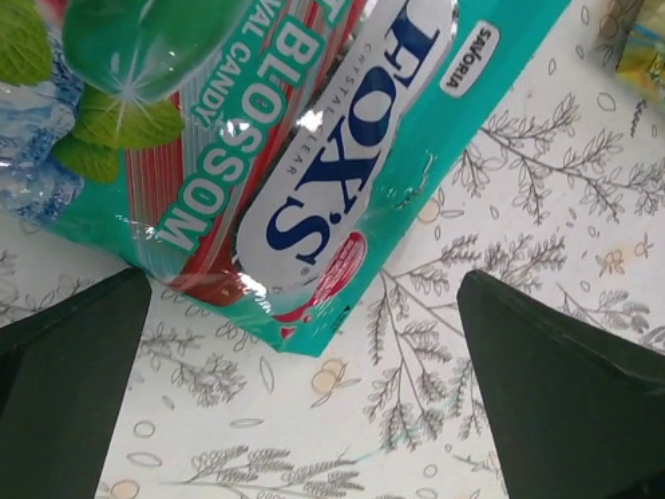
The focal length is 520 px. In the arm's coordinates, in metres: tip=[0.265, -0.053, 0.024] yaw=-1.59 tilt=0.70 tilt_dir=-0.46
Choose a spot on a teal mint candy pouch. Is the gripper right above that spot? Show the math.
Teal mint candy pouch: pixel (221, 86)
Where the gripper would land: (301, 282)
Gap right in the image: about -0.022 m
Gap up in the image: about 0.055 m
Image right, in the arm's axes = (cos(yaw), sin(yaw)) = (cos(-1.59), sin(-1.59)) = (-0.019, -1.000)
Image up, in the arm's axes = (-sin(yaw), cos(yaw)) = (1.000, -0.019)
Move = gap right * image right + gap up * image up = -0.022 * (-0.019, -1.000) + 0.055 * (1.000, -0.019) = (0.055, 0.021) m
Goal = tip + move = (0.265, -0.053) + (0.055, 0.021) = (0.320, -0.032) m
Length of the move = sqrt(0.055^2 + 0.021^2) = 0.059 m
Lined up (within 0.02 m)? 0.059 >= 0.02, so no
